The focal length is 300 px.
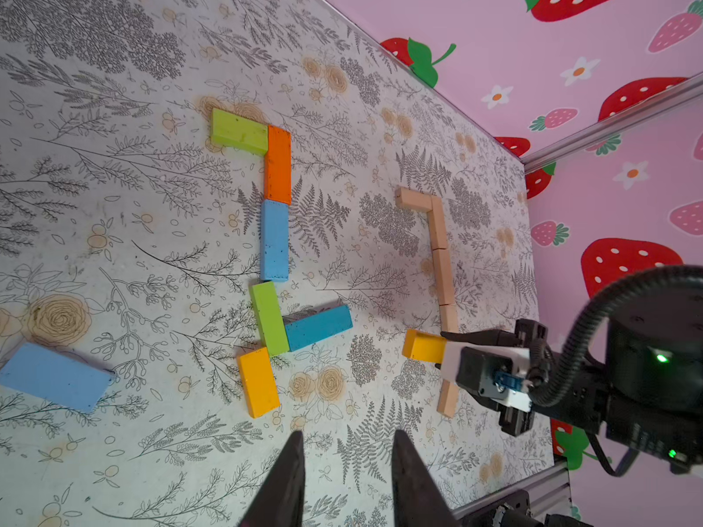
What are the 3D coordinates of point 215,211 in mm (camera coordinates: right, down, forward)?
(-144, -52, 314)

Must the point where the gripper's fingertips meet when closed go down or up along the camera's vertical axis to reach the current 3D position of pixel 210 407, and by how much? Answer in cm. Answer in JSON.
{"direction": "down", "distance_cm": 7.5}

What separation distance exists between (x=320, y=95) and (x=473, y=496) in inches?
24.75

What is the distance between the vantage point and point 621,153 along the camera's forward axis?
2.243ft

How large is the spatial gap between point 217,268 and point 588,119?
85.1 centimetres

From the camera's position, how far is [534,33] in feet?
1.695

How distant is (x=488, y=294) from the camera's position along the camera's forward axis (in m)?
0.592

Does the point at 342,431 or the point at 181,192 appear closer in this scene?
the point at 181,192

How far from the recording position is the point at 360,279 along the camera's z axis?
0.408 metres

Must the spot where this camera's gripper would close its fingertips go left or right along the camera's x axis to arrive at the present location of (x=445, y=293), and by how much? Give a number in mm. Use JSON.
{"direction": "right", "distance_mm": 156}

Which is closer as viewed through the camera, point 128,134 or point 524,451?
point 128,134

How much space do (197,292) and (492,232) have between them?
1.935 ft

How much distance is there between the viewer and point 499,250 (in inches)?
25.68

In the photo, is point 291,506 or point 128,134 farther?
point 128,134

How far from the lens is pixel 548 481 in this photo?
0.604 metres

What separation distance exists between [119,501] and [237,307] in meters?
0.170

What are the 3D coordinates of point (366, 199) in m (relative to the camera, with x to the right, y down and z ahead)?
(0.022, -0.089, 0.441)

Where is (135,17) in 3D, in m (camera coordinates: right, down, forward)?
(-0.217, -0.232, 0.304)

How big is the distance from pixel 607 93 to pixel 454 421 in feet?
2.311

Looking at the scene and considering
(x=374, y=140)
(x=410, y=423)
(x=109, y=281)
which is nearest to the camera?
(x=109, y=281)

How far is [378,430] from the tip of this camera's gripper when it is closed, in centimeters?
32.7

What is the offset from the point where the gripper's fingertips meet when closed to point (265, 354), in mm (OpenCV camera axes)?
(-89, 35, 209)

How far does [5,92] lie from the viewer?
237 mm

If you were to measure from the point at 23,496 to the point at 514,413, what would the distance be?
37.4 centimetres

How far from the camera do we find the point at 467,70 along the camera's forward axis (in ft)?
1.882

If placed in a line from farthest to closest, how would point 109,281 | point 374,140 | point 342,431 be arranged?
point 374,140 > point 342,431 > point 109,281

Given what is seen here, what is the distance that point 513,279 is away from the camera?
0.666 m
